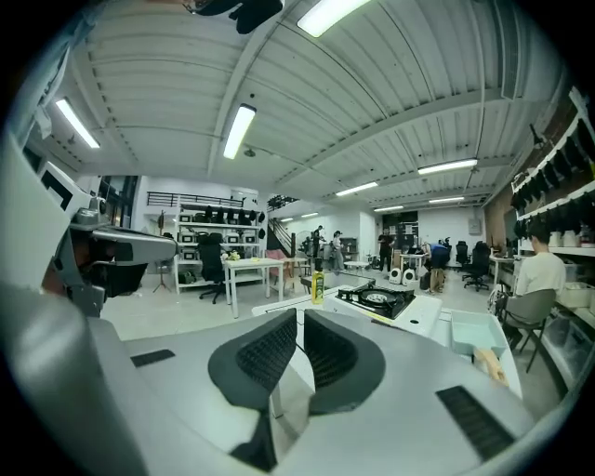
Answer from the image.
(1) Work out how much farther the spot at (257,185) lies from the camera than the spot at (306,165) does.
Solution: I'd say 0.97m.
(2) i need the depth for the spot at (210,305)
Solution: 2.00m from the camera.
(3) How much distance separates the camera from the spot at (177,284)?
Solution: It's about 2.21m away.
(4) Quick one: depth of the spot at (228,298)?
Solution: Roughly 2.11m from the viewpoint.
